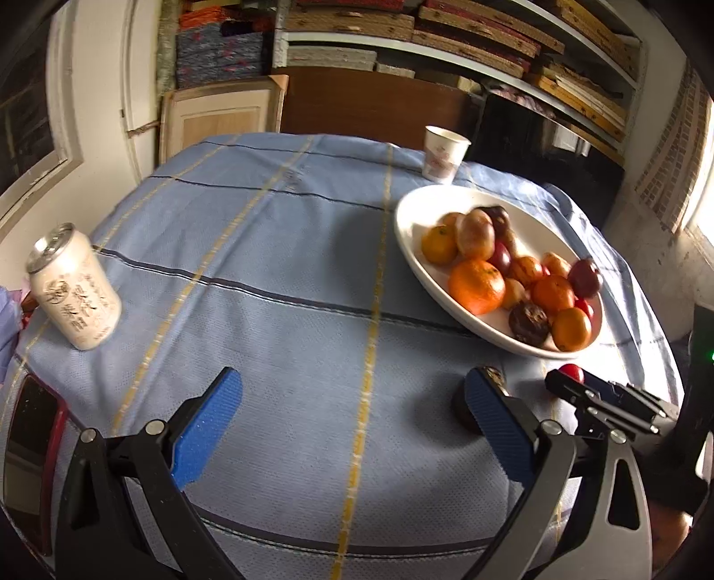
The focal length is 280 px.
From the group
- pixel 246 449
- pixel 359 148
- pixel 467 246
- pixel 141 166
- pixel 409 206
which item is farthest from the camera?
pixel 141 166

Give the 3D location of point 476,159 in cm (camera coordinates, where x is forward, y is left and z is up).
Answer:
(102.4, -55.0, 59.8)

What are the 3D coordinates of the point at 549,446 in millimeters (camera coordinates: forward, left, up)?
(55, -57, -44)

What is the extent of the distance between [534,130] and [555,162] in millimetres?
200

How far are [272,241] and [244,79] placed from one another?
3.963 ft

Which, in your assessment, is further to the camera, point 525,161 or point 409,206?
point 525,161

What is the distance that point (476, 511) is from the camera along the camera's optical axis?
4.57 inches

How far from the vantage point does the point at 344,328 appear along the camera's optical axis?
0.199 m

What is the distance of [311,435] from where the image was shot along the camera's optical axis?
14.5 centimetres

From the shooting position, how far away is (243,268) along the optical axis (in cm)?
22.6

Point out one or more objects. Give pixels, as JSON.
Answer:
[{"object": "white drink can", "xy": [74, 288]}, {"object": "red-cased phone", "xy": [31, 460]}, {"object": "dark fruit", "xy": [460, 408]}]

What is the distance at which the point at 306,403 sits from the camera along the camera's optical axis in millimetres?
158

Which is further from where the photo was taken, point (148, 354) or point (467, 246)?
point (467, 246)

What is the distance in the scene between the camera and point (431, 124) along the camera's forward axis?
1014 millimetres

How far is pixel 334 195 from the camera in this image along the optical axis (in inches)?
12.99

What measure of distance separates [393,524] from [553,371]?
0.163 meters

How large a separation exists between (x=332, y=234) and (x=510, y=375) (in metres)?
0.212

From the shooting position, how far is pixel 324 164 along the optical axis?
1.316ft
